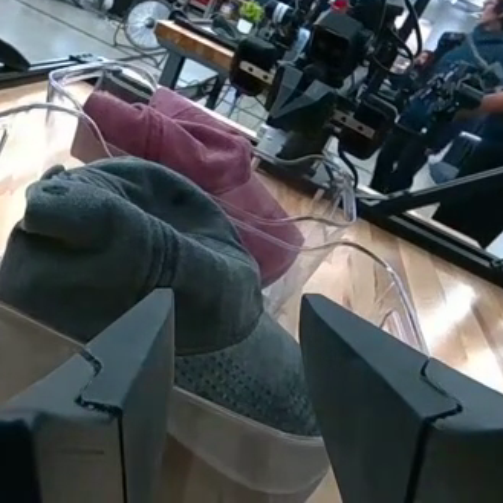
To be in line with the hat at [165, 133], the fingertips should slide four centimetres left.
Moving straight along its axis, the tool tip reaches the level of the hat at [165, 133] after thirty centimetres.
